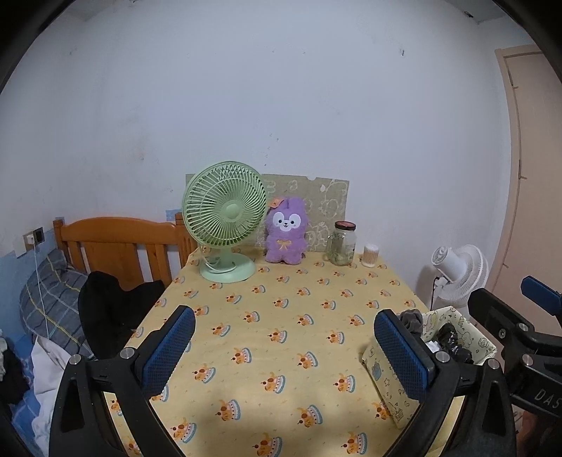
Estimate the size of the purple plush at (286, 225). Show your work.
True span ≈ 21.9 cm
Opposite edges: (286, 263), (287, 198)
Apparent span = √((287 - 286)² + (263 - 198)²) = 65 px
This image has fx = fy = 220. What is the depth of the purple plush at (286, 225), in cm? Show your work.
Distance from the camera = focal length · true span / apparent span = 220 · 21.9 / 65 = 74.1 cm
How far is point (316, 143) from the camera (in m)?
0.681
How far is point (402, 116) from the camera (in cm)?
63.5
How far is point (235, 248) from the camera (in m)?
0.793
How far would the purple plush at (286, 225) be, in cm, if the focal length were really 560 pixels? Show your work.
Distance from the camera = focal length · true span / apparent span = 560 · 21.9 / 65 = 188.7 cm
